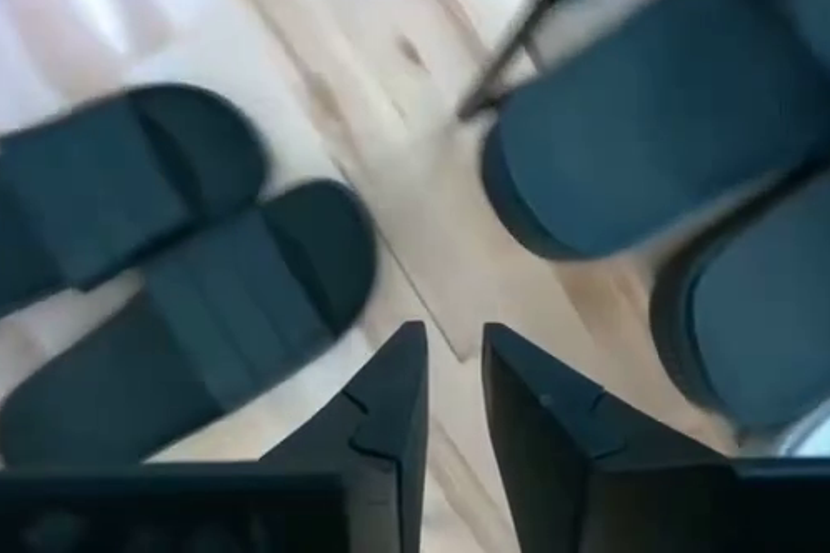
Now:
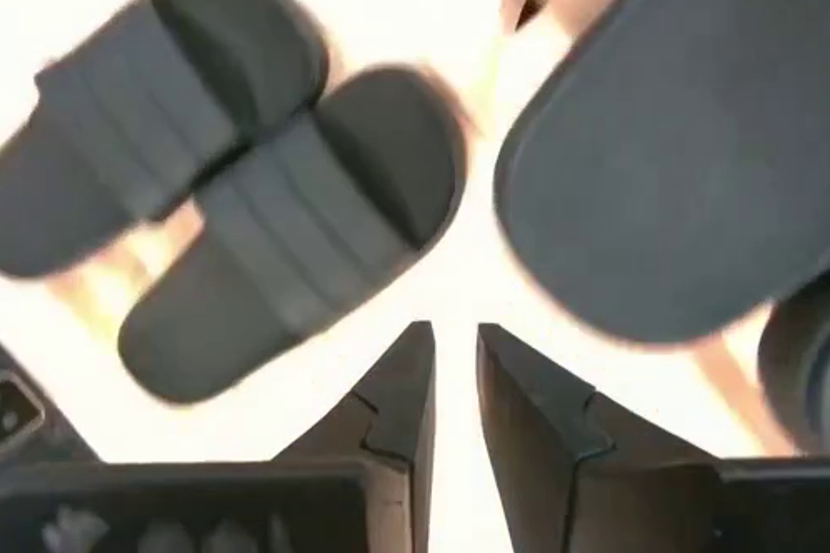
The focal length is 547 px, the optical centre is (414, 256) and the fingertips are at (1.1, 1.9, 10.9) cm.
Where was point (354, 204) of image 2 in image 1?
[288, 287]
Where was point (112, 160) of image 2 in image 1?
[59, 224]
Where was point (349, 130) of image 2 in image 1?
[284, 229]
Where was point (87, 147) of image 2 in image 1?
[36, 208]
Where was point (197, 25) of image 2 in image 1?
[161, 126]
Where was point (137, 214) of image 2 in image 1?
[69, 280]
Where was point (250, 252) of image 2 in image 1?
[186, 321]
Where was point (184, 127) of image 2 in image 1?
[138, 205]
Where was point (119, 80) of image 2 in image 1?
[83, 157]
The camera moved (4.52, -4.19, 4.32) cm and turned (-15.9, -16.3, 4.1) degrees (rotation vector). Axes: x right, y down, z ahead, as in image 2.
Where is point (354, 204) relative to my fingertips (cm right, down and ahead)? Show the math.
Match in image 1: (288, 287)
Lens distortion: small
With the camera's turn undone = (288, 287) rotated by (15.9, 16.3, -4.1) degrees = (443, 137)
Parallax in x = 443 - 354 = 89 px
Pixels from centre = 443 - 414 = 29 px
Depth = (focal length × move right - pixels from centre × move ahead) / parallax = (547 × 4.52 - 29 × 4.32) / 89 = (2472.44 - 125.28) / 89 = 2347.16 / 89 = 26.4 cm
Right of the camera = (x - centre x) × depth / focal length = (354 - 414) × 26.4 / 547 = -2.9 cm
Down from the camera = (y - centre y) × depth / focal length = (204 - 256) × 26.4 / 547 = -2.5 cm
From the fingertips = (right, down, depth) - fingertips = (-2.9, -2.5, 26.4) - (1.1, 1.9, 10.9) = (-4.0, -4.4, 15.5) cm
Between the fingers? no
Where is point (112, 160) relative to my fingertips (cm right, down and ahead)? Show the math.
Match in image 1: (59, 224)
Lens distortion: small
With the camera's turn undone = (59, 224) rotated by (15.9, 16.3, -4.1) degrees = (233, 98)
Parallax in x = 233 - 112 = 121 px
Pixels from centre = 233 - 414 = -181 px
Depth = (focal length × move right - pixels from centre × move ahead) / parallax = (547 × 4.52 - (-181) × 4.32) / 121 = (2472.44 - (-781.92)) / 121 = 3254.36 / 121 = 26.9 cm
Right of the camera ≈ -15.0 cm
Down from the camera ≈ -4.8 cm
From the fingertips = (right, down, depth) - fingertips = (-15.0, -4.8, 26.9) - (1.1, 1.9, 10.9) = (-16.1, -6.7, 16.0) cm
Between the fingers? no
